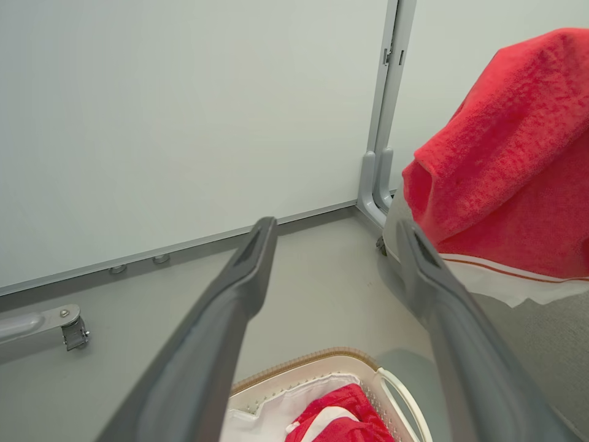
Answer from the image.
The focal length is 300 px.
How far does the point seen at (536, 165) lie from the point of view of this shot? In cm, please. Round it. Around 18 centimetres.
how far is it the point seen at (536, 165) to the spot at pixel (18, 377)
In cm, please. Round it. Around 82 centimetres.
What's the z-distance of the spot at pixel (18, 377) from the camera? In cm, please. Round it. Around 56 centimetres.
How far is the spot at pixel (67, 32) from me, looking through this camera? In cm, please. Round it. Around 45 centimetres.
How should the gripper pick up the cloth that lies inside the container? Pinch a raised fold and lift gently.
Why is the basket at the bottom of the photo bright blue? It isn't blue; it's cream or beige.
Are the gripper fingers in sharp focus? No, they look blurry.
